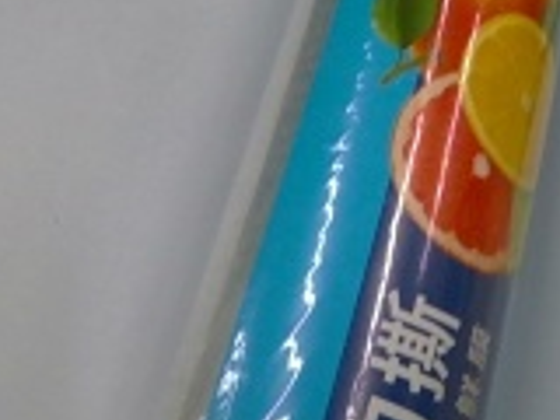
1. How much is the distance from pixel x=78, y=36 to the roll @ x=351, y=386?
0.160 meters
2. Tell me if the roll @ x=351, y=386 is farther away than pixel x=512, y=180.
No
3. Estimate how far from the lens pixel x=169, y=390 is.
0.180 meters
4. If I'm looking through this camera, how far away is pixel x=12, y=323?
0.196 meters
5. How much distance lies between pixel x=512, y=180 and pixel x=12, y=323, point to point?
0.130 meters
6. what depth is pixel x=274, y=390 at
0.123 meters
